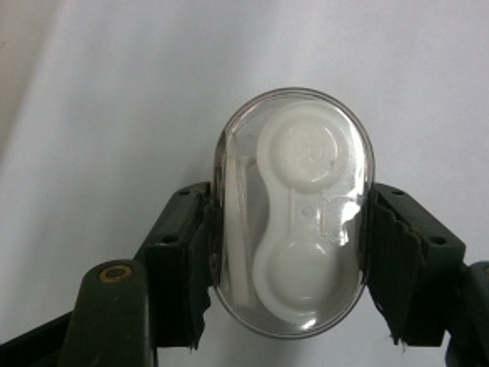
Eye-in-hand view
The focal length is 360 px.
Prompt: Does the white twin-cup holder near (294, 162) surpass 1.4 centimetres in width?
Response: Yes

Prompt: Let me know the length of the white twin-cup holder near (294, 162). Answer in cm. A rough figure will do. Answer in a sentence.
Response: It's 6 centimetres long.

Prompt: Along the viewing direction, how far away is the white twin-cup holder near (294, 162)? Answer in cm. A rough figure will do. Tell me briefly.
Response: Looks like 8 centimetres.

